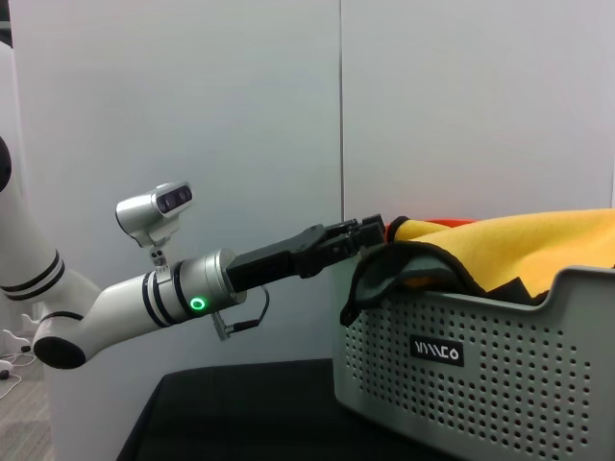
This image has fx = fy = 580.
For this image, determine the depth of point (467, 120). 78.7 centimetres
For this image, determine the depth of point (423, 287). 53.5 centimetres
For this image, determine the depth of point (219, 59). 73.4 centimetres
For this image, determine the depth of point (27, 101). 72.2 centimetres
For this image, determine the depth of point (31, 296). 53.6 centimetres
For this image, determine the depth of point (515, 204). 81.9 centimetres
